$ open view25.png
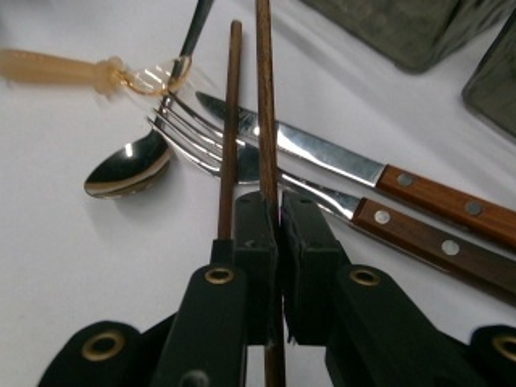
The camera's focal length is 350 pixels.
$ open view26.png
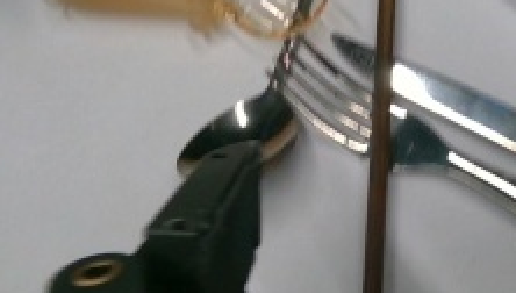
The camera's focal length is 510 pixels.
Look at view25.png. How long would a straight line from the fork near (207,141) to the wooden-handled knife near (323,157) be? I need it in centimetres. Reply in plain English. My estimate is 5.8 cm.
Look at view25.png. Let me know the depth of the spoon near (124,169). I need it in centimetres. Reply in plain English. It's roughly 15.6 cm from the lens.
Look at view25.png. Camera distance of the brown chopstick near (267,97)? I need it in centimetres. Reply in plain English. 12.4 cm or so.
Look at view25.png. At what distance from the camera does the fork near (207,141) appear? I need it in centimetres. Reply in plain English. 17.6 cm.
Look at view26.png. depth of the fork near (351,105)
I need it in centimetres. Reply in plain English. Depth: 17.7 cm.
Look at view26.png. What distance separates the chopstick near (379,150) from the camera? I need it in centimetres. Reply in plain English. About 16.0 cm.
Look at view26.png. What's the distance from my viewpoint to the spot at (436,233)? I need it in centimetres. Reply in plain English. Its depth is about 14.8 cm.
